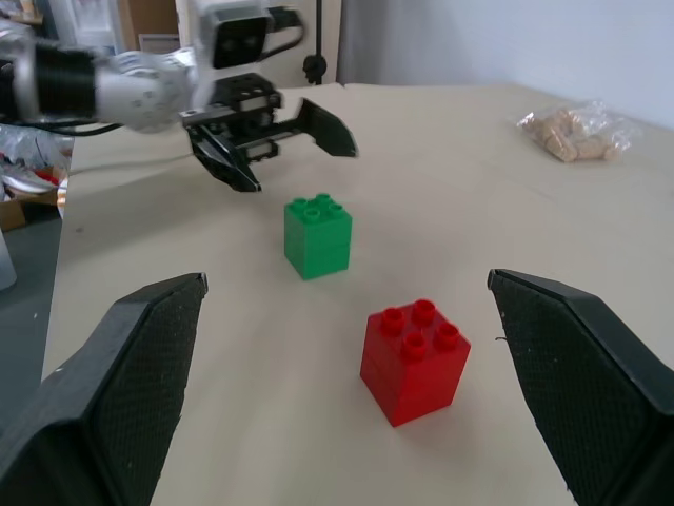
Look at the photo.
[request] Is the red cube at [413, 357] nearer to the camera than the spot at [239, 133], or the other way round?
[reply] The red cube at [413, 357] is closer.
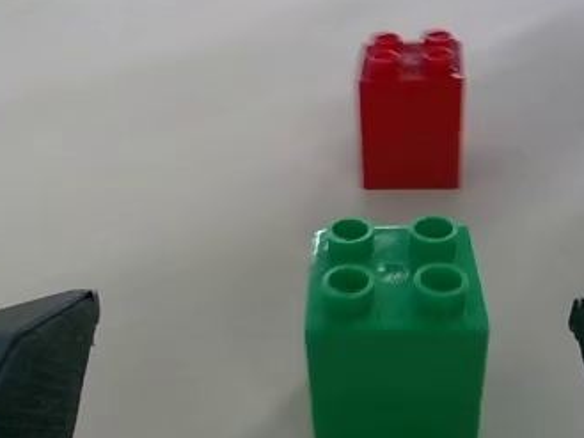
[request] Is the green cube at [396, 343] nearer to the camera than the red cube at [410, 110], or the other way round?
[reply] The green cube is closer.
